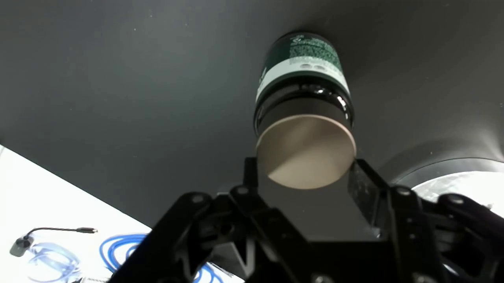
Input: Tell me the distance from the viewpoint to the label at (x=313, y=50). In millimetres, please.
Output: about 196 millimetres
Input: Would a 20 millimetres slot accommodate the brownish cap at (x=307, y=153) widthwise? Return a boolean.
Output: false
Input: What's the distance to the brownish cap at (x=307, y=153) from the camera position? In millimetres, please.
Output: about 158 millimetres
